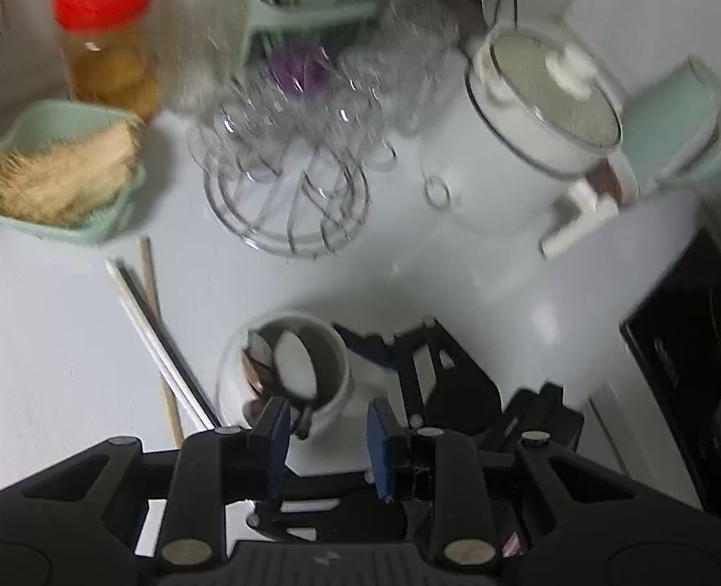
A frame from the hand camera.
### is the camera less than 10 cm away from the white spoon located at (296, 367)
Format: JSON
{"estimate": false}

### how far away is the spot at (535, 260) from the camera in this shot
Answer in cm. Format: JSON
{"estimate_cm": 57.1}

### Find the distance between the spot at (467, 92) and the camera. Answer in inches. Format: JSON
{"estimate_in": 17.6}

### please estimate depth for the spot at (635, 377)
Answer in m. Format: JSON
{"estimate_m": 0.563}

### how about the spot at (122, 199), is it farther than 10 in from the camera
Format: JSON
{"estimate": true}

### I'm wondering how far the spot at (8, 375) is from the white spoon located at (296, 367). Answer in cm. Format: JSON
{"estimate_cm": 26.1}

